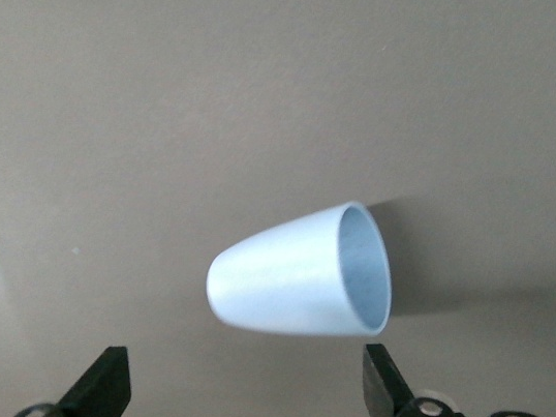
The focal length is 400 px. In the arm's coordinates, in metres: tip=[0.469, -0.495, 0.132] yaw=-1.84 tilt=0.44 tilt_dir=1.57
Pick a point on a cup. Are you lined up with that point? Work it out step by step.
Cup: pixel (309, 276)
Where the gripper would land: (304, 307)
Gap right in the image: about 0.003 m
Gap up in the image: about 0.019 m
Image right, in the arm's axes = (cos(yaw), sin(yaw)) = (cos(-1.84), sin(-1.84)) = (-0.266, -0.964)
Image up, in the arm's axes = (-sin(yaw), cos(yaw)) = (0.964, -0.266)
Move = gap right * image right + gap up * image up = 0.003 * (-0.266, -0.964) + 0.019 * (0.964, -0.266) = (0.018, -0.008) m
New position = tip + move = (0.469, -0.495) + (0.018, -0.008) = (0.487, -0.503) m
Length of the move = sqrt(0.018^2 + (-0.008)^2) = 0.01970 m
Lined up (within 0.02 m)? 0.01970 < 0.02, so yes
